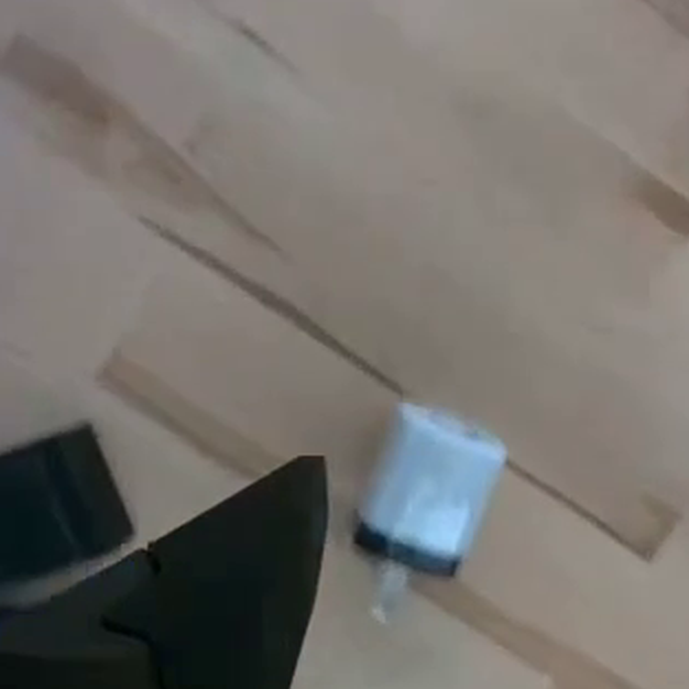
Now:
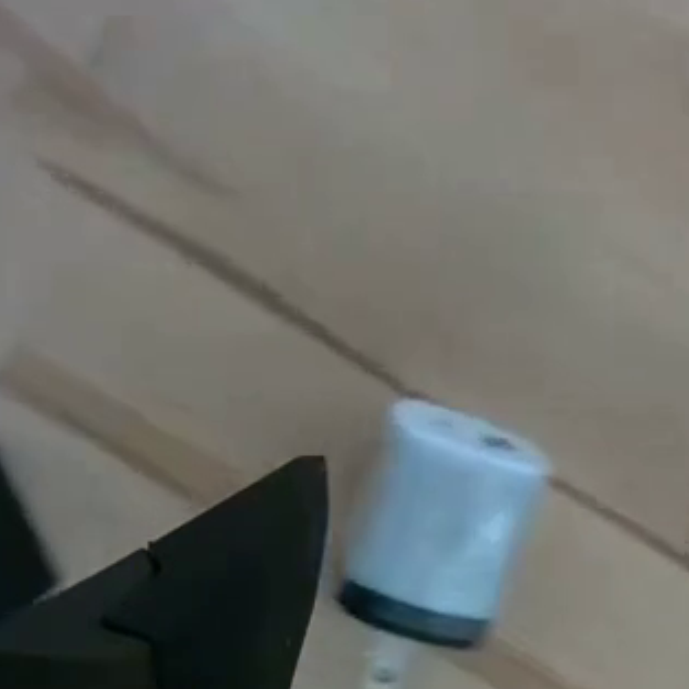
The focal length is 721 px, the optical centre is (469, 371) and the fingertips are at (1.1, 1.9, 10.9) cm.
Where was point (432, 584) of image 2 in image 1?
[422, 532]
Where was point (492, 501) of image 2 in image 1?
[467, 474]
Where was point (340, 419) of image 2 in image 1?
[354, 413]
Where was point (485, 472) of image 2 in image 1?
[464, 452]
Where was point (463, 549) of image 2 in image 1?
[445, 508]
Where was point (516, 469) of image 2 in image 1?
[485, 453]
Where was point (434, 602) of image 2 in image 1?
[422, 545]
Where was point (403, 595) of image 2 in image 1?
[401, 538]
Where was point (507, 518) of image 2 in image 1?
[477, 488]
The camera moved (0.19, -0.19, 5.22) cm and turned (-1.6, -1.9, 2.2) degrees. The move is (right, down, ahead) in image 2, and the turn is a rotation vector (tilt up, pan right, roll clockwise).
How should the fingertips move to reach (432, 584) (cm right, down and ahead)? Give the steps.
Match in image 1: (422, 532)
Lens distortion: small
Without the rotation = (422, 532) rotated by (1.6, 1.9, -2.2) degrees = (452, 512)
Parallax in y = 512 − 584 = -72 px
Pixels from centre = 512 − 371 = 141 px
Depth = (focal length × move down − pixels from centre × move ahead) / parallax = (721 × (-0.19) − 141 × 5.22) / (-72) = (-136.99 − 736.02) / (-72) = -873.01 / (-72) = 12.1 cm
Right of the camera = (x − centre x) × depth / focal length = (432 − 469) × 12.1 / 721 = -0.6 cm
Down from the camera = (y − centre y) × depth / focal length = (584 − 371) × 12.1 / 721 = 3.6 cm
From the fingertips = (right, down, depth) − fingertips = (-0.6, 3.6, 12.1) − (1.1, 1.9, 10.9) = (-1.7, 1.7, 1.2) cm
Between the fingers? no
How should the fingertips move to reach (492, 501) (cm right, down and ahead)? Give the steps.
Match in image 1: (467, 474)
Lens distortion: small
Without the rotation = (467, 474) rotated by (1.6, 1.9, -2.2) degrees = (494, 453)
Parallax in y = 453 − 501 = -48 px
Pixels from centre = 453 − 371 = 82 px
Depth = (focal length × move down − pixels from centre × move ahead) / parallax = (721 × (-0.19) − 82 × 5.22) / (-48) = (-136.99 − 428.04) / (-48) = -565.03 / (-48) = 11.8 cm
Right of the camera = (x − centre x) × depth / focal length = (492 − 469) × 11.8 / 721 = 0.4 cm
Down from the camera = (y − centre y) × depth / focal length = (501 − 371) × 11.8 / 721 = 2.1 cm
From the fingertips = (right, down, depth) − fingertips = (0.4, 2.1, 11.8) − (1.1, 1.9, 10.9) = (-0.7, 0.2, 0.9) cm
Between the fingers? maybe
